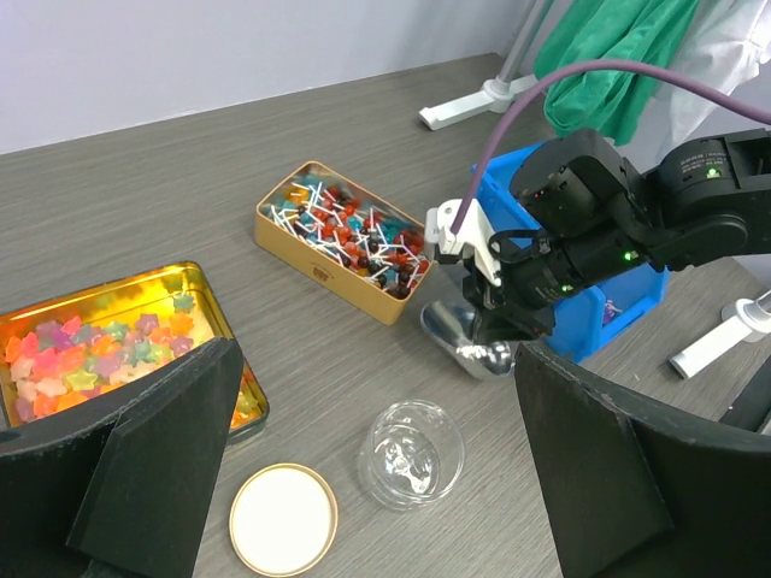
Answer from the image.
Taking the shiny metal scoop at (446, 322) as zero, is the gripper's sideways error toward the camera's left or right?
left
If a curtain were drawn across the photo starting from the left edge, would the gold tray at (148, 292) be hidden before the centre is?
yes
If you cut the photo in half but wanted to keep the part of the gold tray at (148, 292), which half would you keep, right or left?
left
